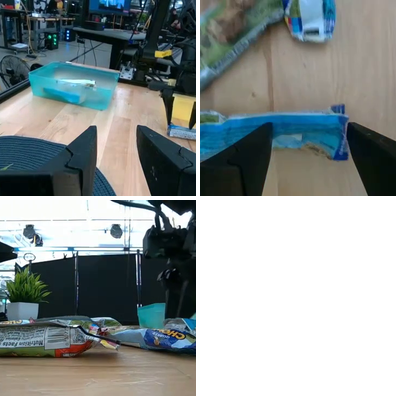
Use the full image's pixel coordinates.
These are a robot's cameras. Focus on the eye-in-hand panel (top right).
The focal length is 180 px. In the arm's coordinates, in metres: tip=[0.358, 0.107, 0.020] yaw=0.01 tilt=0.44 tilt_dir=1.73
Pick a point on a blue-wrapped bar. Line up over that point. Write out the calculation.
Blue-wrapped bar: at (222, 135)
Going straight down, the gripper lands at: (310, 129)
Gap right in the picture ~ -0.055 m
Gap up in the picture ~ -0.004 m
Picture right, in the arm's axes = (cos(yaw), sin(yaw)) = (cos(0.01), sin(0.01)) = (1.000, 0.010)
Picture up, in the arm's axes = (-sin(yaw), cos(yaw)) = (-0.010, 1.000)
Move = gap right * picture right + gap up * picture up = -0.055 * (1.000, 0.010) + (-0.004) * (-0.010, 1.000) = (-0.055, -0.005) m
Target = tip + move = (0.358, 0.107) + (-0.055, -0.005) = (0.303, 0.102) m
Length of the move = sqrt((-0.055)**2 + (-0.005)**2) = 0.055 m
Lined up already (within 0.02 m)? 0.055 >= 0.02, so no
